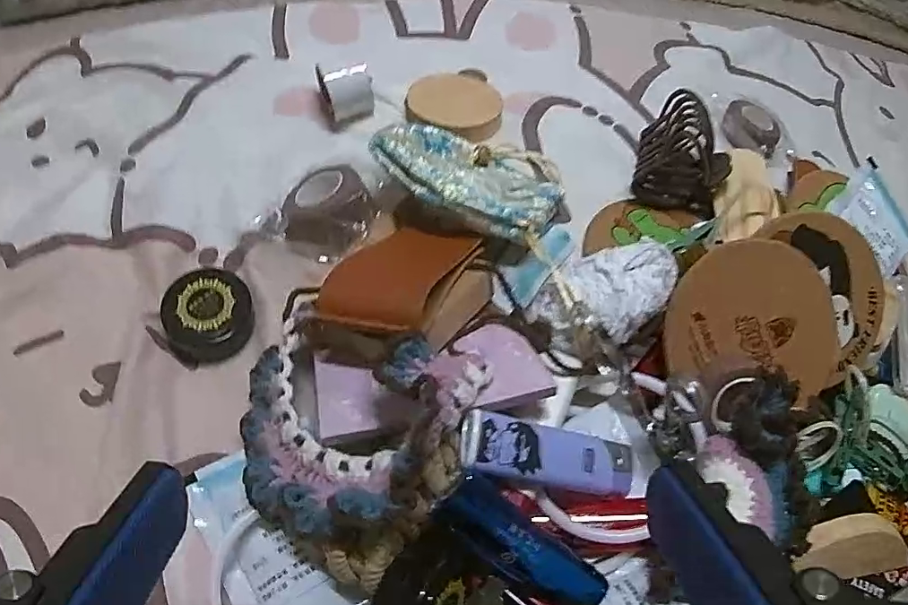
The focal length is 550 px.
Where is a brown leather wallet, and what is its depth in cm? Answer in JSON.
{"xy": [404, 283], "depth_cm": 23.4}
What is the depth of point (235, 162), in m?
0.339
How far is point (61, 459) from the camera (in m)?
0.225
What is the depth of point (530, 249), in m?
0.271
